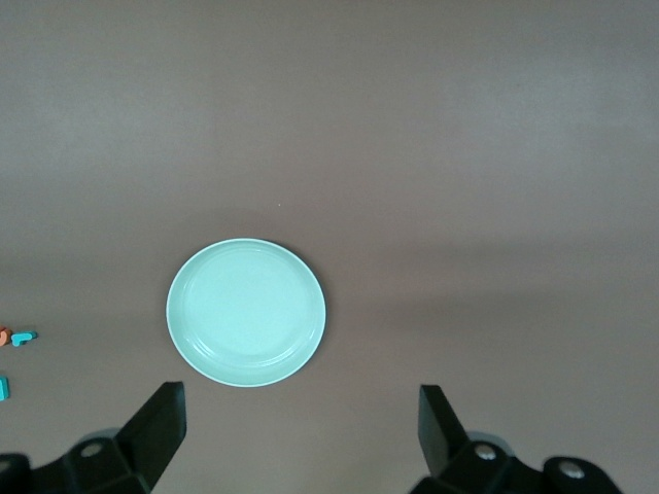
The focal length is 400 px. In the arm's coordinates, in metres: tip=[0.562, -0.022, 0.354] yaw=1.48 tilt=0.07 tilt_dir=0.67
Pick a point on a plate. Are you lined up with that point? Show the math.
Plate: pixel (245, 303)
Going straight down, the gripper lands at: (307, 249)
Error right in the picture ≈ -0.083 m
Error up in the picture ≈ -0.070 m
Picture right, in the arm's axes = (cos(yaw), sin(yaw)) = (cos(1.48), sin(1.48)) = (0.091, 0.996)
Picture up, in the arm's axes = (-sin(yaw), cos(yaw)) = (-0.996, 0.091)
Move = error right × picture right + error up × picture up = -0.083 × (0.091, 0.996) + (-0.070) × (-0.996, 0.091) = (0.062, -0.089) m
Goal = tip + move = (0.562, -0.022) + (0.062, -0.089) = (0.624, -0.111) m
Distance to move = √(0.062² + (-0.089)²) = 0.108 m
Lined up (within 0.02 m)? 0.108 ≥ 0.02, so no
